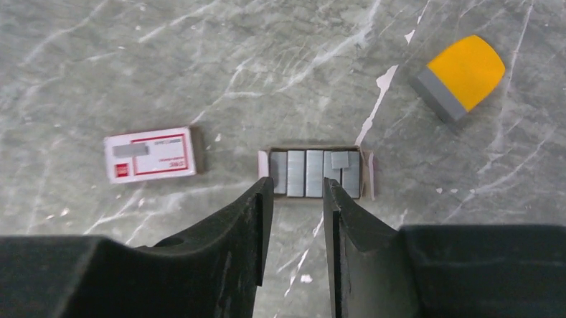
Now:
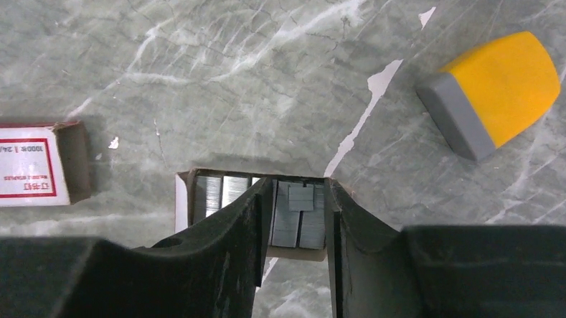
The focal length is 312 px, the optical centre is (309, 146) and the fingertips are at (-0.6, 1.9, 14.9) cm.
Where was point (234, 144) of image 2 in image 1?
[293, 131]
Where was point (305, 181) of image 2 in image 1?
[341, 151]
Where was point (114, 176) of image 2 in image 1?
[217, 160]
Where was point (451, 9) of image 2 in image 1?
[425, 29]
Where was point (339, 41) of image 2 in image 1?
[355, 59]
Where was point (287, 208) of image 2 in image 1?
[330, 167]
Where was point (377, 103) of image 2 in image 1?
[385, 95]
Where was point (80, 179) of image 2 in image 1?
[198, 162]
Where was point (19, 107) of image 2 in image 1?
[163, 121]
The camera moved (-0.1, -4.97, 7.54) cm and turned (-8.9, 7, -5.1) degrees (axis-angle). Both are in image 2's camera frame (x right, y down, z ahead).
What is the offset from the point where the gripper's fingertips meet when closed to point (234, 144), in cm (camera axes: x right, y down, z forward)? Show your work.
In image 1: (293, 131)
Lens distortion: small
Without the rotation = (293, 131) rotated by (8.9, -7, 5.1) degrees = (257, 78)
Parallax in y = 78 − 144 = -66 px
Pixels from centre = 78 − 146 = -68 px
Depth = (focal length × move down − pixels from centre × move ahead) ÷ parallax = (312 × (-4.97) − (-68) × 7.54) ÷ (-66) = (-1550.64 − (-512.72)) ÷ (-66) = -1037.92 ÷ (-66) = 15.7 cm
Right of the camera = (x − centre x) × depth ÷ focal length = (234 − 309) × 15.7 ÷ 312 = -3.8 cm
Down from the camera = (y − centre y) × depth ÷ focal length = (144 − 146) × 15.7 ÷ 312 = -0.1 cm
From the fingertips = (right, down, depth) − fingertips = (-3.8, -0.1, 15.7) − (-0.6, 1.9, 14.9) = (-3.2, -2.0, 0.8) cm
Is that point where the fingertips would close? no
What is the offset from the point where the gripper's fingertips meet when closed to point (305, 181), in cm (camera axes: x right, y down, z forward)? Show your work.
In image 1: (341, 151)
Lens distortion: small
Without the rotation = (341, 151) rotated by (8.9, -7, 5.1) degrees = (304, 104)
Parallax in y = 104 − 181 = -77 px
Pixels from centre = 104 − 146 = -42 px
Depth = (focal length × move down − pixels from centre × move ahead) ÷ parallax = (312 × (-4.97) − (-42) × 7.54) ÷ (-77) = (-1550.64 − (-316.68)) ÷ (-77) = -1233.96 ÷ (-77) = 16.0 cm
Right of the camera = (x − centre x) × depth ÷ focal length = (305 − 309) × 16.0 ÷ 312 = -0.2 cm
Down from the camera = (y − centre y) × depth ÷ focal length = (181 − 146) × 16.0 ÷ 312 = 1.8 cm
From the fingertips = (right, down, depth) − fingertips = (-0.2, 1.8, 16.0) − (-0.6, 1.9, 14.9) = (0.4, -0.1, 1.1) cm
Is that point where the fingertips would close? maybe
